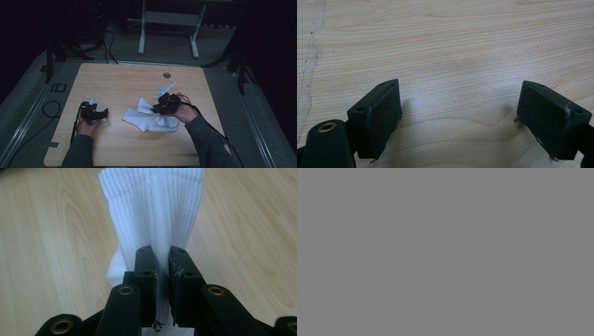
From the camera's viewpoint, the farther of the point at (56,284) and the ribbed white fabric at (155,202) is the point at (56,284).
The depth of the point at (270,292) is 24.4 centimetres.
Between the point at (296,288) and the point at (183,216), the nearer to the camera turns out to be the point at (183,216).
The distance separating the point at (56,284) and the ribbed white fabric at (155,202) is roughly 18.8 centimetres.
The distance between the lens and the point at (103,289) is 23.5 centimetres.
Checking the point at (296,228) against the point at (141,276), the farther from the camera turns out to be the point at (296,228).
